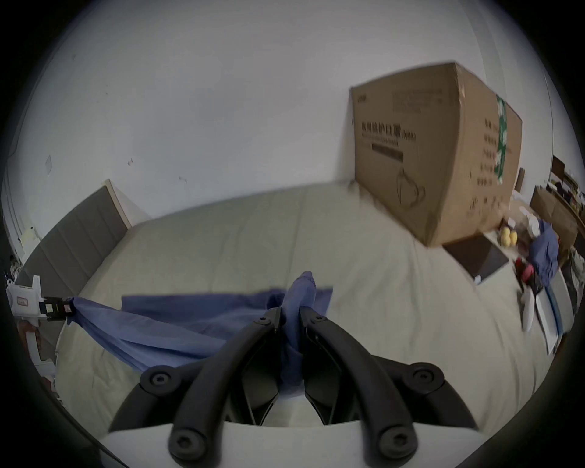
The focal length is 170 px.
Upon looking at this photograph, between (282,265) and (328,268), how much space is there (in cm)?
11.1

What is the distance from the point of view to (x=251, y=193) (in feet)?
2.853

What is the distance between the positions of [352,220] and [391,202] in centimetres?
17.6

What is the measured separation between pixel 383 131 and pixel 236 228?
2.078 ft

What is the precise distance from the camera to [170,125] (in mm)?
605

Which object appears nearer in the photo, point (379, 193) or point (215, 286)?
point (215, 286)

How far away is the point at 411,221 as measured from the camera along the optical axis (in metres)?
0.453

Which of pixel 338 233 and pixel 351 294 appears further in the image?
pixel 338 233

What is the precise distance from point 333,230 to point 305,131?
1.714 ft

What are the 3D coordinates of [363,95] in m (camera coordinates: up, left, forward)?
(0.577, -0.294, 0.526)

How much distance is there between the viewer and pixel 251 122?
67.5 centimetres

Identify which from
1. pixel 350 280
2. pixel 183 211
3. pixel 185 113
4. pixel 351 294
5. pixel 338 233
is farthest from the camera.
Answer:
pixel 183 211

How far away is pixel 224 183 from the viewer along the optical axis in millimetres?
830

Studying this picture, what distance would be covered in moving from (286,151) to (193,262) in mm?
636

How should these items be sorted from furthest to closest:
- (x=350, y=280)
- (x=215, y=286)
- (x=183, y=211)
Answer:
(x=183, y=211) > (x=215, y=286) > (x=350, y=280)

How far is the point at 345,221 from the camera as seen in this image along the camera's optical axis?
540 millimetres

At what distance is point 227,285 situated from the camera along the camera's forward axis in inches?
15.00

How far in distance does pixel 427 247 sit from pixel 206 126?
3.253 ft

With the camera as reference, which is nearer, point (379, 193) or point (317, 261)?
point (317, 261)

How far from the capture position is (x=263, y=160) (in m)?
0.790

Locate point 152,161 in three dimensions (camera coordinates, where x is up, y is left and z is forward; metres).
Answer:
(0.397, 0.766, 0.686)

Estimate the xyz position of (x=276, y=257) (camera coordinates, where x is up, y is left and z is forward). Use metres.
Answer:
(-0.059, 0.043, 0.447)

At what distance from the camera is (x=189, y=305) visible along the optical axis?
32.3 centimetres
